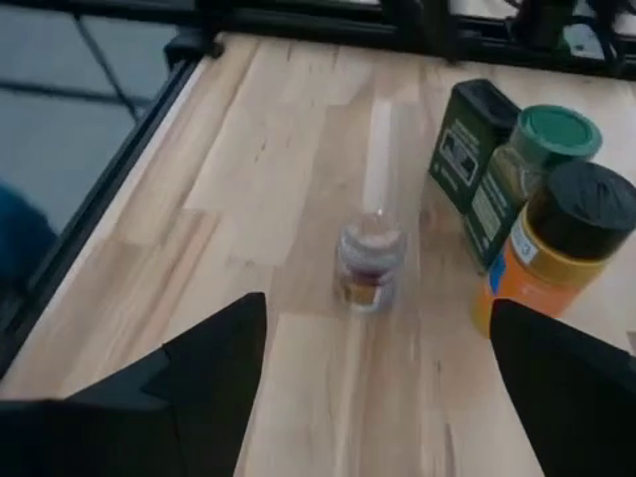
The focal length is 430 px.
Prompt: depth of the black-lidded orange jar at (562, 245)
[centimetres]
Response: 18.8 centimetres.

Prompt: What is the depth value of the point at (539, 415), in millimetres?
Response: 83 millimetres.

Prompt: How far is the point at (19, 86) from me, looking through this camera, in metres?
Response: 1.740 metres.

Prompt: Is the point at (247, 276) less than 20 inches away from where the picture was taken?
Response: Yes.

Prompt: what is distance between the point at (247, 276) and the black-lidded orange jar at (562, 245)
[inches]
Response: 7.4 inches.

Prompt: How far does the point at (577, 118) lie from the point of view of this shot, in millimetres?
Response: 226 millimetres.

